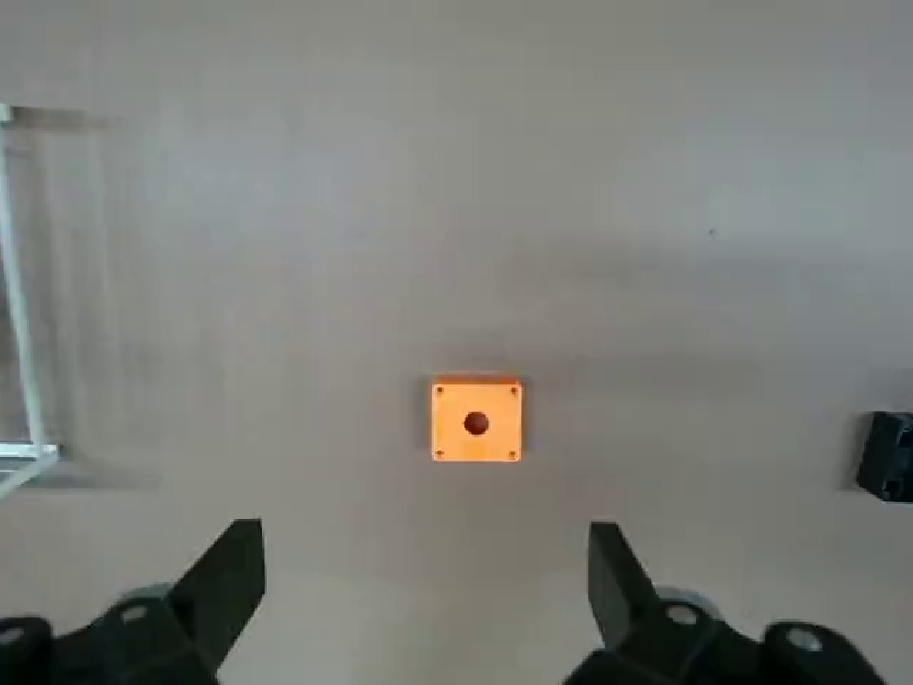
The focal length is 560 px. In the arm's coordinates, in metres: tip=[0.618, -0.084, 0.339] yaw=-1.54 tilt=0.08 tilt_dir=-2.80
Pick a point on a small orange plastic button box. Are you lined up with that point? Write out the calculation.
Small orange plastic button box: at (477, 413)
Where the gripper would land: (447, 330)
Offset right in the image ≈ 0.026 m
Offset up in the image ≈ -0.068 m
Image right, in the arm's axes = (cos(yaw), sin(yaw)) = (cos(-1.54), sin(-1.54)) = (0.031, -1.000)
Image up, in the arm's axes = (-sin(yaw), cos(yaw)) = (1.000, 0.031)
Move = offset right × image right + offset up × image up = 0.026 × (0.031, -1.000) + (-0.068) × (1.000, 0.031) = (-0.067, -0.028) m
Target = tip + move = (0.618, -0.084) + (-0.067, -0.028) = (0.551, -0.112) m
Distance to move = √((-0.067)² + (-0.028)²) = 0.073 m
Lined up (within 0.02 m)? 0.073 ≥ 0.02, so no
